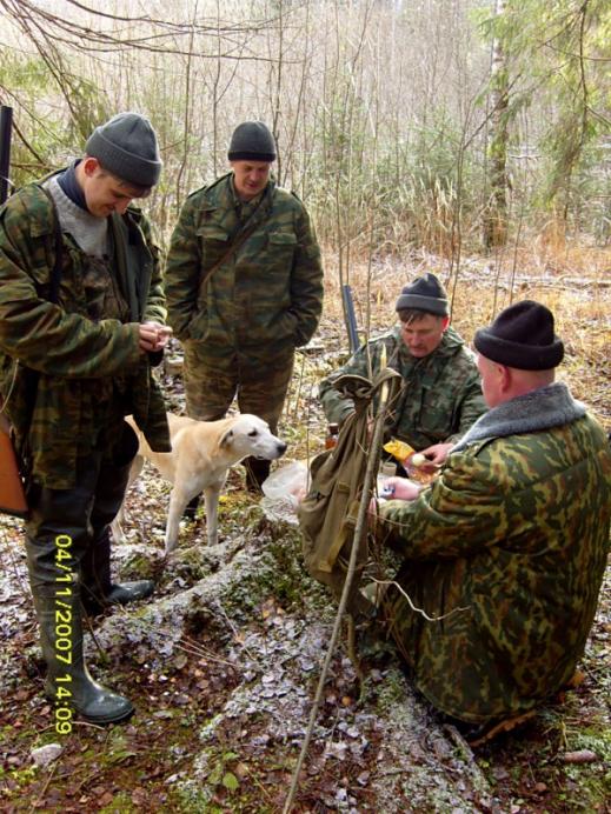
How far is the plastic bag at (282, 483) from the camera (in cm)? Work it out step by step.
Endpoints: (294, 460), (294, 506)
Real span ≈ 29.5 cm
Span in the image = 506 − 460 = 46 px
Focal length ≈ 640 px
Depth = focal length × real span ÷ span in the image = 640 × 29.5 ÷ 46 = 410.4 cm
